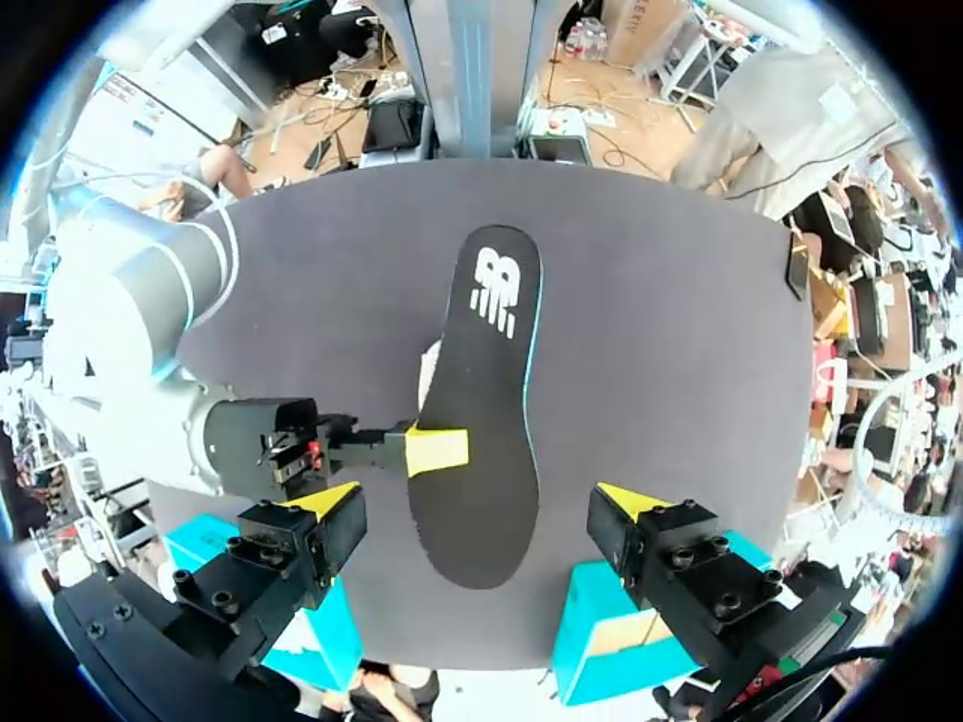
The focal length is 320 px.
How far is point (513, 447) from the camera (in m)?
0.193
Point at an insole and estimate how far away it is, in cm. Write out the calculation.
Pixel: (477, 408)
Edges: (421, 406), (526, 407)
Apparent span = sqrt((526 - 421)^2 + (407 - 406)^2) = 105 px
True span: about 6.6 cm
Depth = focal length * true span / apparent span = 320 * 6.6 / 105 = 20.1 cm
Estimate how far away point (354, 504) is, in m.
0.093
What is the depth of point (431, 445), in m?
0.184
